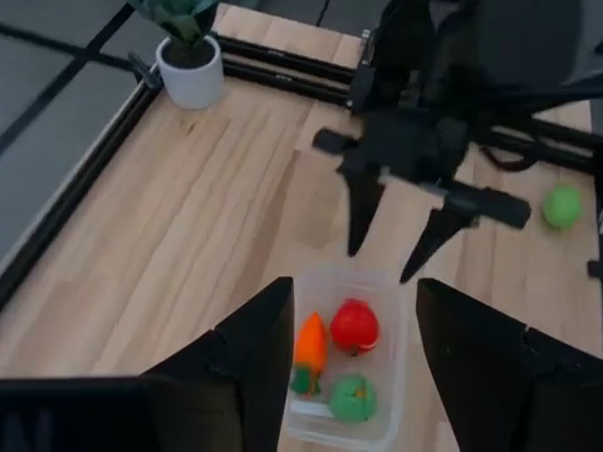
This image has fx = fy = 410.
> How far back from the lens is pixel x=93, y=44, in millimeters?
Seen from the camera, pixel x=93, y=44 lies at a depth of 2024 millimeters.
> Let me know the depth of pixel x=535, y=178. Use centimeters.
From where the picture was taken, pixel x=535, y=178 is about 63.0 centimeters away.
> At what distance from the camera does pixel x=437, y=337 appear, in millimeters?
Seen from the camera, pixel x=437, y=337 lies at a depth of 90 millimeters.
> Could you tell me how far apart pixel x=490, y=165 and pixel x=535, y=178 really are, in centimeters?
The distance of pixel x=490, y=165 from pixel x=535, y=178 is about 7.4 centimeters.
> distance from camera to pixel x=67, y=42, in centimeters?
Seen from the camera, pixel x=67, y=42 lies at a depth of 202.6 centimeters.
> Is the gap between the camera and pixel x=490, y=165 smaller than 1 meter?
Yes
